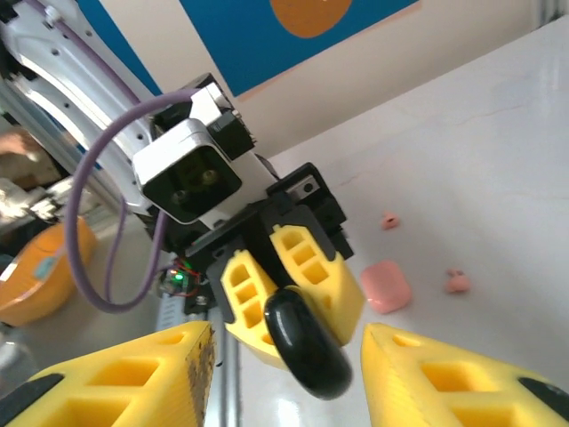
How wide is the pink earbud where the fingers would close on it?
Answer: To fit around the pink earbud, the fingers should spread 2 centimeters.
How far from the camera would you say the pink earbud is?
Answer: The pink earbud appears at a camera distance of 34 centimeters.
